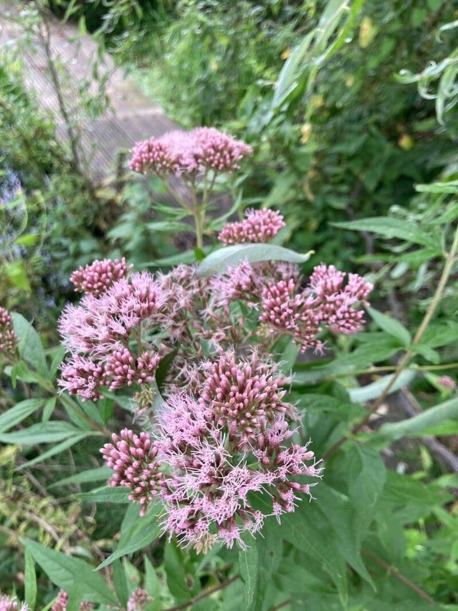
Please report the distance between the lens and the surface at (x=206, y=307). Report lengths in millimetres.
236
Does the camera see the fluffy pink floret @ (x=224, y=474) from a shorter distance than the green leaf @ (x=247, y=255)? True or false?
true
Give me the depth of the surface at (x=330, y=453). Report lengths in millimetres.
267
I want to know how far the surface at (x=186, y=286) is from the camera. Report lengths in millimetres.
240
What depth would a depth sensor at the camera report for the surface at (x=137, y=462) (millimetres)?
192
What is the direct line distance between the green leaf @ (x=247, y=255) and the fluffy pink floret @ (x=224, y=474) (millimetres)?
89
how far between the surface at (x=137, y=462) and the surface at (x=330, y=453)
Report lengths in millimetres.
111
